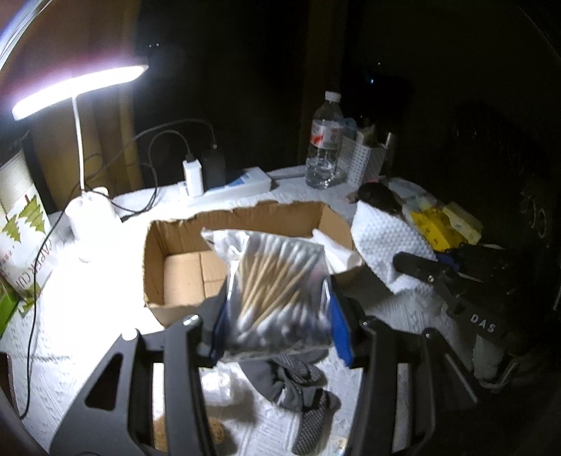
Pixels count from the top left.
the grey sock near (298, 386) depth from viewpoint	6.6 inches
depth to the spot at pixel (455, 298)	4.1 inches
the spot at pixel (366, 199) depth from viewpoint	16.7 inches
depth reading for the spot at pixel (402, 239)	6.2 inches
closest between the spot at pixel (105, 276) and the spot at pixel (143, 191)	the spot at pixel (105, 276)
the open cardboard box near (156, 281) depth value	8.9 inches
